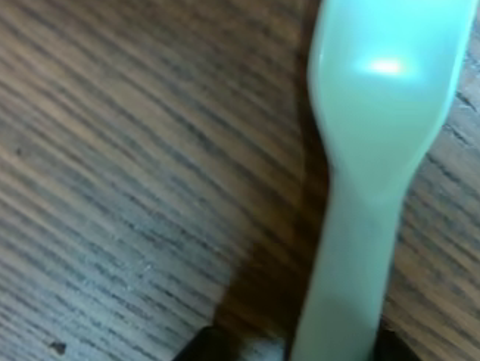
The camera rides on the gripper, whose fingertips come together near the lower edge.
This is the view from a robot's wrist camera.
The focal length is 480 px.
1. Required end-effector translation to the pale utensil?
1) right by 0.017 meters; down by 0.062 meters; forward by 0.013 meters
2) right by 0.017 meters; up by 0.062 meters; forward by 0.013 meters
2
